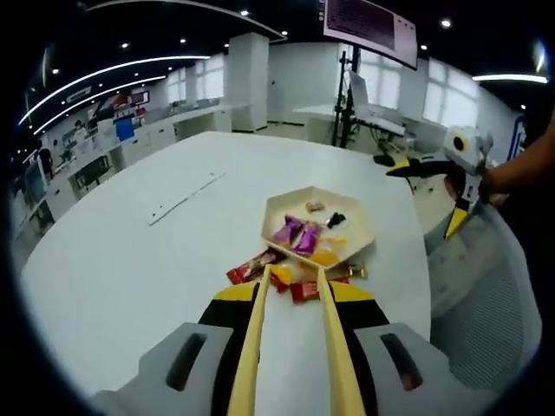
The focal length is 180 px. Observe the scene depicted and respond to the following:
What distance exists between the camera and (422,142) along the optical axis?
2141 mm

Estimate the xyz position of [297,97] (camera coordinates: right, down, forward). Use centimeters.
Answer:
(15.0, -285.4, 425.4)

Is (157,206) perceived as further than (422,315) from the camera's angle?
Yes

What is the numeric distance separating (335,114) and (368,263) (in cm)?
207.8

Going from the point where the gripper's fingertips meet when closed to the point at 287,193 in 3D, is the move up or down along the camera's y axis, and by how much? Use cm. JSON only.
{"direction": "up", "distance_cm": 7.6}

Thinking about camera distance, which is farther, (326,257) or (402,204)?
(402,204)

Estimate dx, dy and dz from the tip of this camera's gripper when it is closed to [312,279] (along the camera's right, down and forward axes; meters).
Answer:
(0.034, 0.058, 0.127)

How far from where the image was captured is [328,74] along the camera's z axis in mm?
3648

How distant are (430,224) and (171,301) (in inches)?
81.74

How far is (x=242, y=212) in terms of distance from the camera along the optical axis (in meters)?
0.392

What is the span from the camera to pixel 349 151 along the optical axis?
0.780 metres

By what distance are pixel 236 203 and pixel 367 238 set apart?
0.296 metres

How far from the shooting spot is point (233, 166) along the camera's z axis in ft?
1.947

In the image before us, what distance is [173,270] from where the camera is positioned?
252 millimetres

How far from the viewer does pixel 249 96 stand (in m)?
3.677

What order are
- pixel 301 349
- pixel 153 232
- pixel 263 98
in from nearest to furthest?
1. pixel 301 349
2. pixel 153 232
3. pixel 263 98

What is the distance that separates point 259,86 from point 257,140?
12.826 feet

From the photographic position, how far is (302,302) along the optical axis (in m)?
0.230

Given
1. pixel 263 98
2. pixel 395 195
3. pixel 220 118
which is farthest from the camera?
pixel 263 98

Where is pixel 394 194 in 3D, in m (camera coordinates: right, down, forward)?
(0.302, -0.032, 0.480)

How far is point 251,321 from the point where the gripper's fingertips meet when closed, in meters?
0.058

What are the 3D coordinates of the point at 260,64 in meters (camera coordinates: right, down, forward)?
(-0.744, -3.406, 3.428)

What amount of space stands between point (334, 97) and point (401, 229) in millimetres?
4573

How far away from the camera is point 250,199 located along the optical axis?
0.434 meters

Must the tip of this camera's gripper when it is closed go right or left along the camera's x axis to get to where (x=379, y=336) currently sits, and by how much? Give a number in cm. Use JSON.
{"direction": "right", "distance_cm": 3.7}

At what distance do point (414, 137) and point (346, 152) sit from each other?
229.0cm

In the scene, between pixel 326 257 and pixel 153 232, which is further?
pixel 153 232
